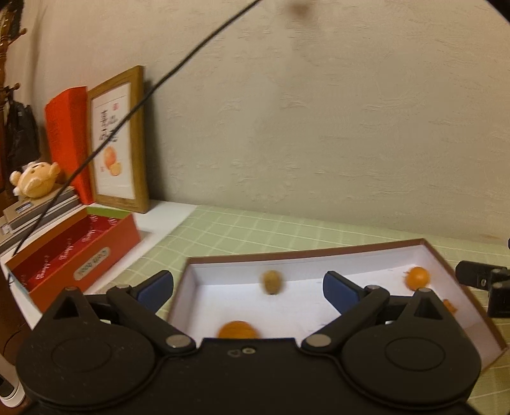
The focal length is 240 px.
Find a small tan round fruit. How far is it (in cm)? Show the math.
Position in the image: (271, 278)
Opposite edges: (262, 282), (282, 282)
Size in pixels = 282 - 262 = 20 px
Real size ≈ 2.5 cm
Depth = focal length × real size / size in pixels = 240 × 2.5 / 20 = 30.0 cm
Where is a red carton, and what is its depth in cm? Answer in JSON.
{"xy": [91, 245], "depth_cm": 29.9}
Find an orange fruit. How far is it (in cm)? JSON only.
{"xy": [236, 329], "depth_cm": 20.2}
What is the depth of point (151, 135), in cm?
53.1
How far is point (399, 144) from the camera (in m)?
0.337
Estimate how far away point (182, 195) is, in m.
0.572
